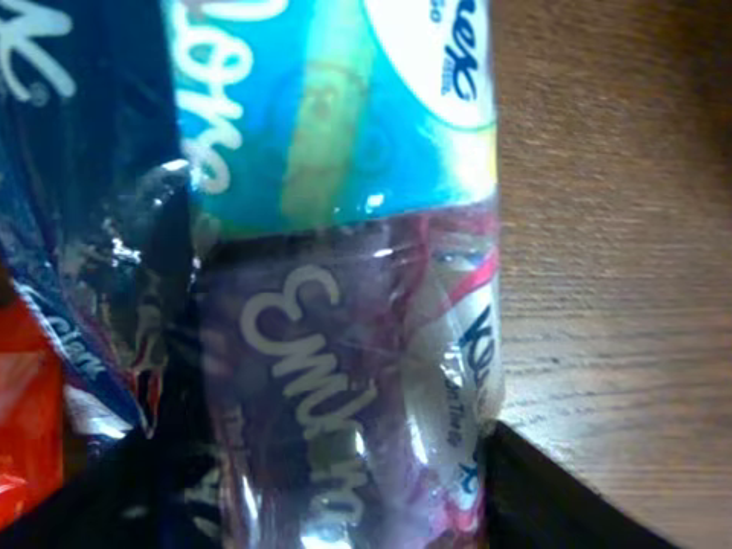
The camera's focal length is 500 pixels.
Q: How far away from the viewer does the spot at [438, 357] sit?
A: about 6.4 centimeters
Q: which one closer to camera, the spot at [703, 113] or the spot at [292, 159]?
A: the spot at [292, 159]
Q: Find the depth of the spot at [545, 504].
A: about 6.4 centimeters
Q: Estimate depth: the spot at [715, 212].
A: about 14.5 centimeters
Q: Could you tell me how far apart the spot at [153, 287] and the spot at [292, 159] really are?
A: about 2.2 centimeters
